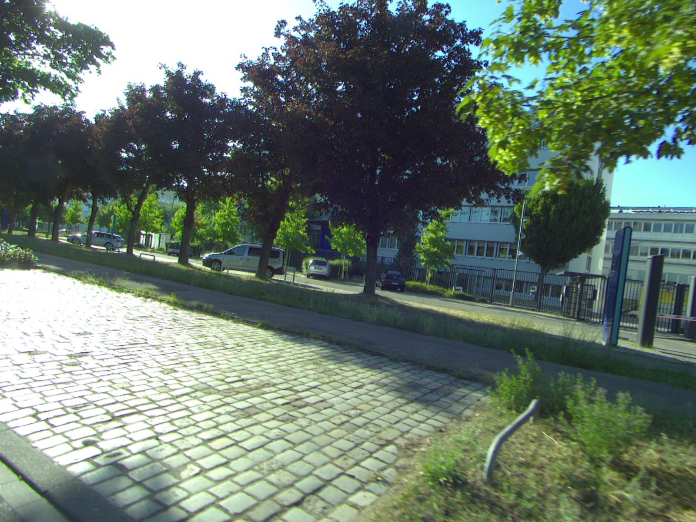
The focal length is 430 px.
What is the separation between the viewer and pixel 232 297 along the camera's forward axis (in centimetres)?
1227

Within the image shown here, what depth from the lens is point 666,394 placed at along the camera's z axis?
634 centimetres

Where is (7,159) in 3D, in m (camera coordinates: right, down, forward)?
(-28.95, -8.26, 37.11)

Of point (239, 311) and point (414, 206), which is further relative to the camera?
point (414, 206)

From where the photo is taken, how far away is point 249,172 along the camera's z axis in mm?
18860

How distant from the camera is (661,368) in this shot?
27.0ft

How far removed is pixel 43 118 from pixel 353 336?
44689 mm

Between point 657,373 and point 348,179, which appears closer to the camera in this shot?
point 657,373

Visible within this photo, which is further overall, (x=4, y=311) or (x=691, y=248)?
(x=691, y=248)

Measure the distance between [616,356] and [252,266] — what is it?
19.4m

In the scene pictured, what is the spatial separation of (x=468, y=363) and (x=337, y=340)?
7.37ft

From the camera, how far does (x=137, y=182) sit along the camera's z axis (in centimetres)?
2767

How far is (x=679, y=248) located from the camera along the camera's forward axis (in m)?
62.0

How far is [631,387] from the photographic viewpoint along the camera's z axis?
6.51m

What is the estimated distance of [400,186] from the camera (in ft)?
54.3

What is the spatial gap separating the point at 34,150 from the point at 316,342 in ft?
117

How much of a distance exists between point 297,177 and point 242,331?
1223cm

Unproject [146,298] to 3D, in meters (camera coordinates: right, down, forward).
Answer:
(-4.90, 0.89, 10.48)

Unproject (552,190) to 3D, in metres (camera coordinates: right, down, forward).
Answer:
(1.61, -0.53, 3.37)

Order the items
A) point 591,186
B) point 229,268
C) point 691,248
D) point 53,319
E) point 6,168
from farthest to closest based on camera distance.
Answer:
point 691,248 → point 6,168 → point 229,268 → point 53,319 → point 591,186

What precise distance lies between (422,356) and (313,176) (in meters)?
10.2

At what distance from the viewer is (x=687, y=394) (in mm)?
6532

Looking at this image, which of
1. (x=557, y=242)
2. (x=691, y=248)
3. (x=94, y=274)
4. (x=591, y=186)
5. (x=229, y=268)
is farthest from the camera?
(x=691, y=248)
